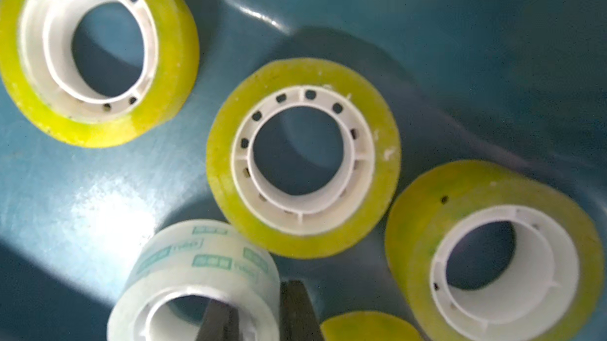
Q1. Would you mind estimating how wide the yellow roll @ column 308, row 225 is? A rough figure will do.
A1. 5 centimetres.

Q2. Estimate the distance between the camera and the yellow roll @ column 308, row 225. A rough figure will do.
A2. 9 centimetres.

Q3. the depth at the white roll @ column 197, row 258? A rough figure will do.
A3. 9 centimetres.

